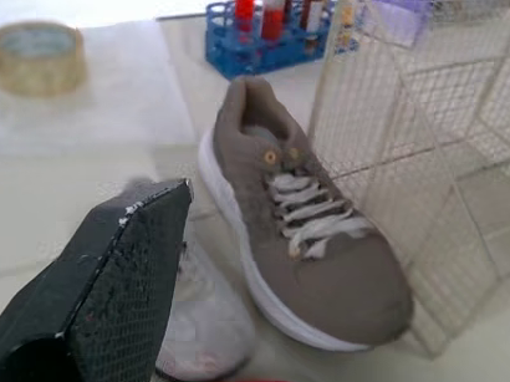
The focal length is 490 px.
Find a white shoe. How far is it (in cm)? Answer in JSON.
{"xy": [208, 341], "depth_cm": 31.4}
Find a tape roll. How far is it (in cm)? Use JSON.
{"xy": [36, 56], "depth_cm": 52.0}
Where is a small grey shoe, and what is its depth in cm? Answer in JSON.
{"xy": [324, 274], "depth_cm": 34.4}
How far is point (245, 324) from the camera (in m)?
0.33
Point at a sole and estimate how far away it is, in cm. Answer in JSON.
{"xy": [274, 310], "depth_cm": 34.2}
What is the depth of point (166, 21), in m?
0.68
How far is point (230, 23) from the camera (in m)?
0.64
